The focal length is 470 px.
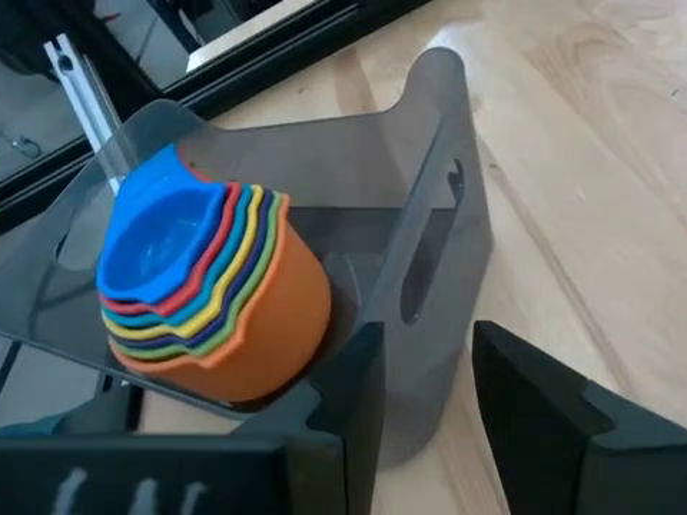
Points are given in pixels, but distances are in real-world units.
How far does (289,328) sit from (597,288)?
0.373 feet

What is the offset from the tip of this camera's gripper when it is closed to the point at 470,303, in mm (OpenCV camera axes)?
(31, -1, 71)

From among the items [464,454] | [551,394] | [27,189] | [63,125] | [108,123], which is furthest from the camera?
[63,125]

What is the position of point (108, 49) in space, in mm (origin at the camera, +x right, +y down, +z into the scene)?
(-178, -158, 365)

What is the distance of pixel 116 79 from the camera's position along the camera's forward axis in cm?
37.6

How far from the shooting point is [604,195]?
18.4 cm

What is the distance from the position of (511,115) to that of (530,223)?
7.7 centimetres

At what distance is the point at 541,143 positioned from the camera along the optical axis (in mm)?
217

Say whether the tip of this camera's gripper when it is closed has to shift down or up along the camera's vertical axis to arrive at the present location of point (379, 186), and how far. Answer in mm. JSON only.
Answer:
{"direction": "up", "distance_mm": 53}

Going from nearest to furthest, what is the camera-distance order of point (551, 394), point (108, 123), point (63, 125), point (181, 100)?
point (551, 394), point (108, 123), point (181, 100), point (63, 125)

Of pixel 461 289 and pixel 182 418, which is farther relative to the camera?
pixel 182 418

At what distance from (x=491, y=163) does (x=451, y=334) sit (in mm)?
101

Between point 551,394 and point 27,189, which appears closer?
point 551,394

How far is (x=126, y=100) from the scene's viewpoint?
386 millimetres

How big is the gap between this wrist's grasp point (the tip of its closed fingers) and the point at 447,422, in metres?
0.07

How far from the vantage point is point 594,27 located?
24.8cm

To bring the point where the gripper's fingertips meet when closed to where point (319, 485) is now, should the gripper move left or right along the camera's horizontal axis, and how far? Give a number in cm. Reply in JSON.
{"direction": "left", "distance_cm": 2.2}

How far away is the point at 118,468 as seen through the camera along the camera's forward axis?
0.04m

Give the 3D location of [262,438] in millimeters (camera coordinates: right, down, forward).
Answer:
(-6, 14, 36)

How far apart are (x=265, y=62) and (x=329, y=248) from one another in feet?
0.73

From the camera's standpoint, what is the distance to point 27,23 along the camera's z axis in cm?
34.0

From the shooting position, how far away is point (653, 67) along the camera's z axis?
211mm

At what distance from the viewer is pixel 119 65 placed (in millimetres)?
372

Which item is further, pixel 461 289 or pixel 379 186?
pixel 379 186

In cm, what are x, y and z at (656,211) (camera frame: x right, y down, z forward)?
(12.2, -1.8, 16.9)

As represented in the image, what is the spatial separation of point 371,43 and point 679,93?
22.5 cm

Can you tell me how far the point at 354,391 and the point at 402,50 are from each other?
312mm
